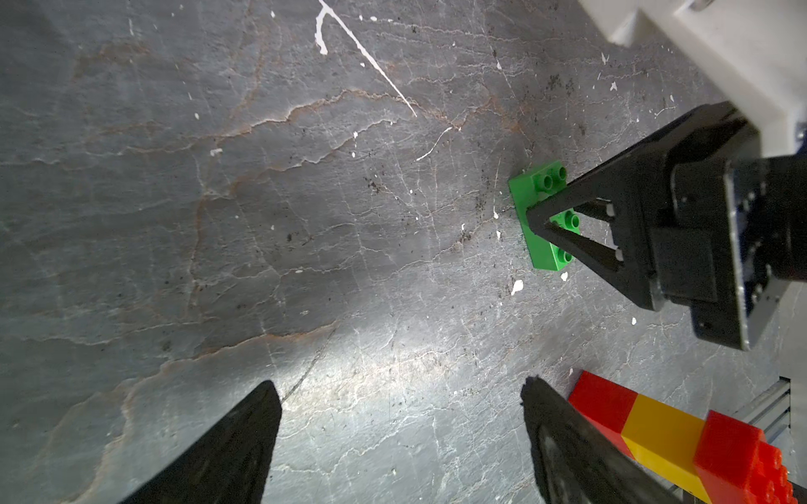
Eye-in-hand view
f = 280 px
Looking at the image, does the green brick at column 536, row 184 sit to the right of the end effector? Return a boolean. True
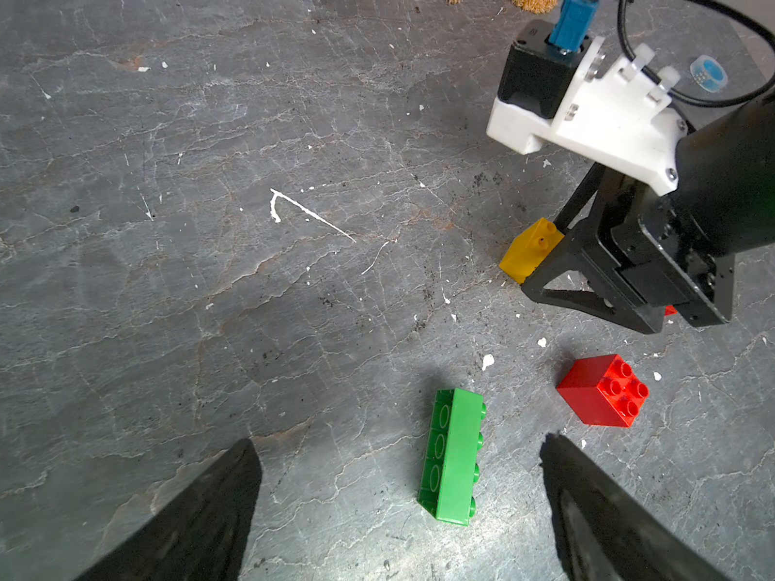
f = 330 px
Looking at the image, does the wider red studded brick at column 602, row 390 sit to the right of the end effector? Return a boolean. True
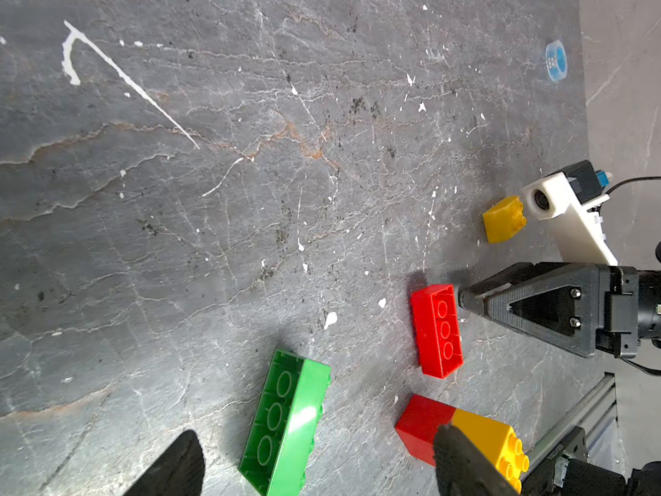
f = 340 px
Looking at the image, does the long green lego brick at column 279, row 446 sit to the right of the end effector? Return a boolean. False
